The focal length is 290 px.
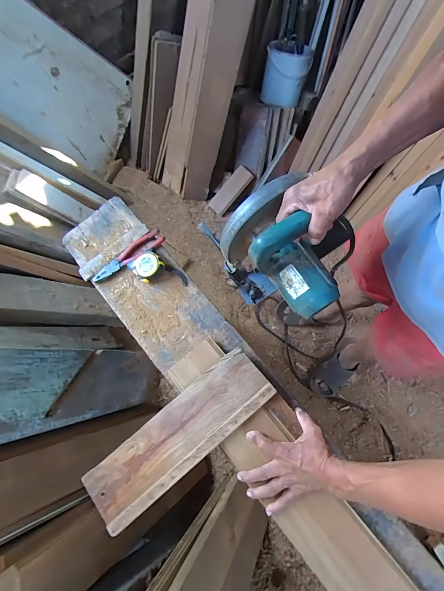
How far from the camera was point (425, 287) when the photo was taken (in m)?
0.51

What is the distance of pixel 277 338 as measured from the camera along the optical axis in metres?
1.25

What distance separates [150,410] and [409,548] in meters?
0.79

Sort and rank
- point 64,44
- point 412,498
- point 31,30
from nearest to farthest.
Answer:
point 412,498
point 31,30
point 64,44

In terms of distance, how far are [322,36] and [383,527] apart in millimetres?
1623

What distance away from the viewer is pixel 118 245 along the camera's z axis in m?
0.70

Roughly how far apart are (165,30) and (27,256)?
92.5cm

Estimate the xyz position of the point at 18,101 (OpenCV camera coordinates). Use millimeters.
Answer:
(-667, -637, 945)

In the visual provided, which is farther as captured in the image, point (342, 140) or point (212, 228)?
point (212, 228)

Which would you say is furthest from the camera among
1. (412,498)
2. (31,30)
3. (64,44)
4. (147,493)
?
(64,44)

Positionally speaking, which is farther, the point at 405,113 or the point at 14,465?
the point at 14,465

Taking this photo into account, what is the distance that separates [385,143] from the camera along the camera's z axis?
0.38 metres

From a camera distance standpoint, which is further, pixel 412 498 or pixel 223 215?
pixel 223 215

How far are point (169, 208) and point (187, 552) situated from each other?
3.980ft

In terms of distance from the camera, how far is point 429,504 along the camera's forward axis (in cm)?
32.8

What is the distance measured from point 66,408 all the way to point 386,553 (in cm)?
74.3

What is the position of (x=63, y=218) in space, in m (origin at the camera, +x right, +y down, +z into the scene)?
(-0.551, -0.270, 1.004)

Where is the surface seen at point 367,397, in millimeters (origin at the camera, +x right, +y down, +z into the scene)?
(587, 412, 1159)

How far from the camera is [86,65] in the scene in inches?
40.80

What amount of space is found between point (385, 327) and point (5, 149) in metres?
1.23

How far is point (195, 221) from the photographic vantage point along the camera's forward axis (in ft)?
4.39

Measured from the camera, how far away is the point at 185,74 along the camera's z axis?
1.11 meters

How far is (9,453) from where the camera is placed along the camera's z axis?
58.7cm
